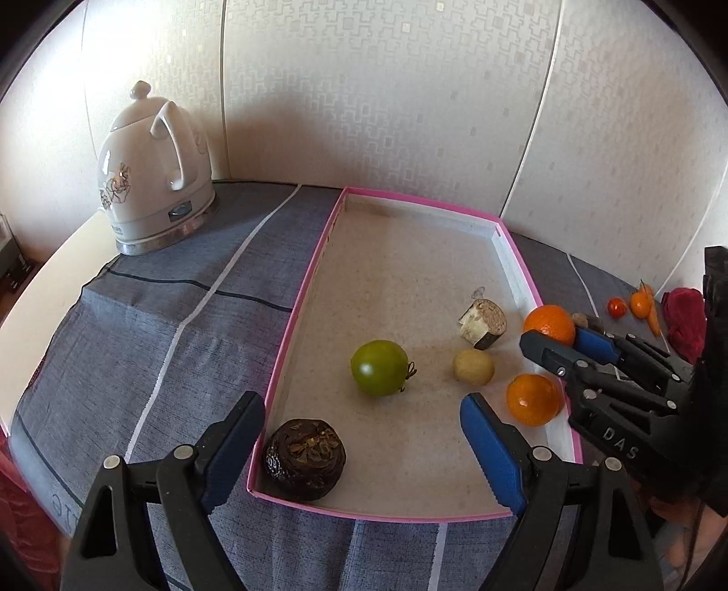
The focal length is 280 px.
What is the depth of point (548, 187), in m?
0.270
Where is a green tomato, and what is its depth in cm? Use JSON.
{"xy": [380, 368], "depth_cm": 15.1}
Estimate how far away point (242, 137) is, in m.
0.301
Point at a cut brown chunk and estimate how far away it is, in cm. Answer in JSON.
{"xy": [483, 323], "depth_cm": 18.5}
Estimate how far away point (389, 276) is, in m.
0.241
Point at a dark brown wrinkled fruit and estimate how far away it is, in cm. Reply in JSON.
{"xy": [305, 459], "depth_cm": 11.4}
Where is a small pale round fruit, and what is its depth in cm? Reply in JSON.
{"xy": [473, 368], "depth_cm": 16.2}
